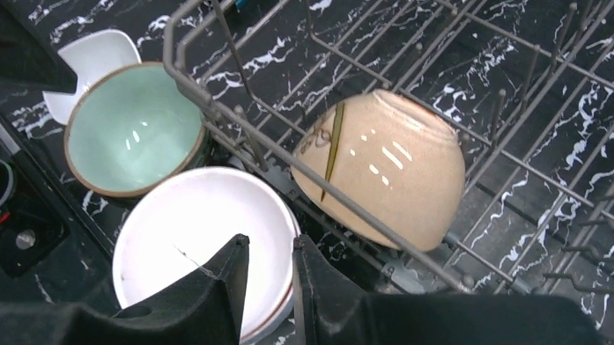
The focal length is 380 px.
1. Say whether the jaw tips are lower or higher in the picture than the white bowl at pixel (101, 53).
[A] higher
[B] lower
B
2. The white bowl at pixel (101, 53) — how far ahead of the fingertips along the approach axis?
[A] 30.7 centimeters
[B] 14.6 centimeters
A
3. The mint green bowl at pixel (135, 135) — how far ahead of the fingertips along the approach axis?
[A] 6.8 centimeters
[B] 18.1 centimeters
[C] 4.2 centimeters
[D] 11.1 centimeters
B
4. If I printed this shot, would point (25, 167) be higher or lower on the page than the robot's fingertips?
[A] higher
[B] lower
A
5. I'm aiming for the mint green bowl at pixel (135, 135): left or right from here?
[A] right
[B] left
B
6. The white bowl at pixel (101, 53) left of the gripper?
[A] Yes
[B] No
A
